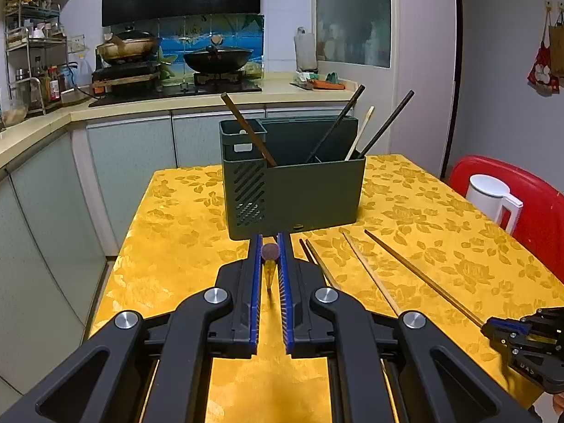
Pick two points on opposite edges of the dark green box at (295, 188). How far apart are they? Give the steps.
Actual size ≈ 17.1 cm
Opposite edges: (290, 118), (298, 231)
Size in the image = √((298 - 290)² + (231 - 118)²) = 113 px
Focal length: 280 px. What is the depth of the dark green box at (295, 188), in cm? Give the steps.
Distance = focal length × actual size / size in the image = 280 × 17.1 / 113 = 42.4 cm
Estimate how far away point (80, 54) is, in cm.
126.7
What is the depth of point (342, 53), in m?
1.23
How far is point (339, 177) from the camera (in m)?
0.41
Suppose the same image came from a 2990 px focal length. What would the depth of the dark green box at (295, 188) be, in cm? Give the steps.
Distance = focal length × actual size / size in the image = 2990 × 17.1 / 113 = 452.5 cm
